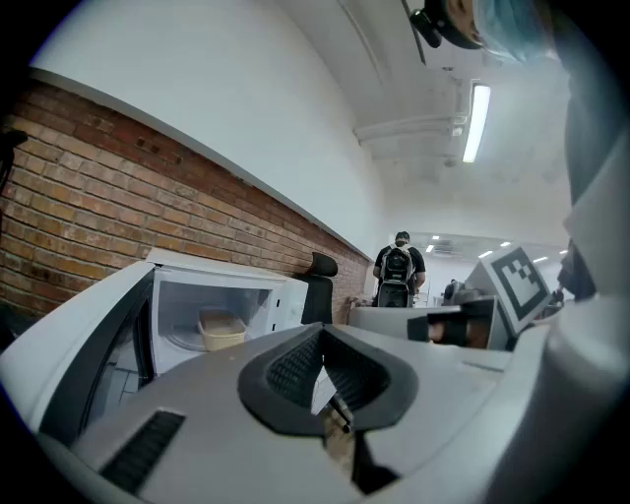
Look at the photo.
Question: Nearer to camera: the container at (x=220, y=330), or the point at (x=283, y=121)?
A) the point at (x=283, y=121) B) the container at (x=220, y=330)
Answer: B)

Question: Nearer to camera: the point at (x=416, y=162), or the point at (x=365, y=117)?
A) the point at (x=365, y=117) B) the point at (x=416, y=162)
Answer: A)

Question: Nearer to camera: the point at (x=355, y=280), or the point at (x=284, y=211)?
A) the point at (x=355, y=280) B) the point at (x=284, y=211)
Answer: B)

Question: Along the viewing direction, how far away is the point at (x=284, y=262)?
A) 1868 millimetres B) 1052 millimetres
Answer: B)

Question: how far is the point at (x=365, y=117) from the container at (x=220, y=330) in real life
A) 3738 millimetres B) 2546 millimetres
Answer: B)

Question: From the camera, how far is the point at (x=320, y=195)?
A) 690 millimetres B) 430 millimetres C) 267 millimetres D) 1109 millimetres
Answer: D)

